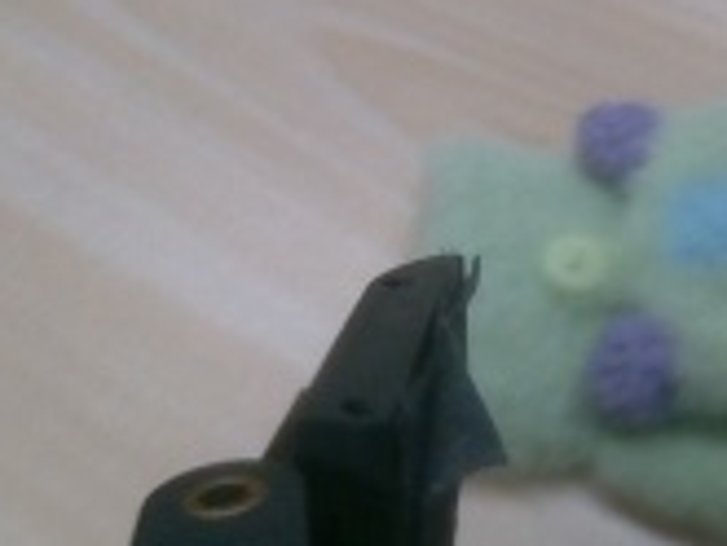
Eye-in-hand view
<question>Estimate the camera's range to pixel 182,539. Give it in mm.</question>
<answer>67 mm</answer>
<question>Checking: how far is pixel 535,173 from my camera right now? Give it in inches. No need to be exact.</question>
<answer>6 in</answer>
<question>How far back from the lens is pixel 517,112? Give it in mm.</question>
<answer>190 mm</answer>
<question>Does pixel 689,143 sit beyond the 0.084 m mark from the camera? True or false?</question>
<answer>True</answer>
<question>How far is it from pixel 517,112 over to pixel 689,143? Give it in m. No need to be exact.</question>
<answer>0.04 m</answer>
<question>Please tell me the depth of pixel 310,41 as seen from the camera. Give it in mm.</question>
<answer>211 mm</answer>
